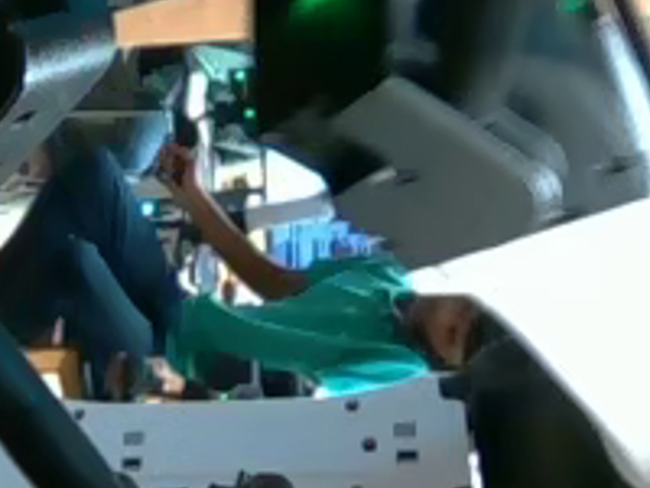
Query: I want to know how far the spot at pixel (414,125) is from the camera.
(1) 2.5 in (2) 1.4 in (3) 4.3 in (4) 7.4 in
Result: 4
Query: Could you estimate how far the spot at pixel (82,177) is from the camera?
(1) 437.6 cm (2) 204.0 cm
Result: 2
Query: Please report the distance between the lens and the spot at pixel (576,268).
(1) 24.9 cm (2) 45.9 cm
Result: 1
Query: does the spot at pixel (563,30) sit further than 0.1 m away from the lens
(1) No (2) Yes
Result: 2
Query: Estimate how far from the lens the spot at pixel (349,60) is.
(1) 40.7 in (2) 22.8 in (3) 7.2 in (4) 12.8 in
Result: 3
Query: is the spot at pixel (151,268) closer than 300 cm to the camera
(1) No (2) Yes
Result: 2
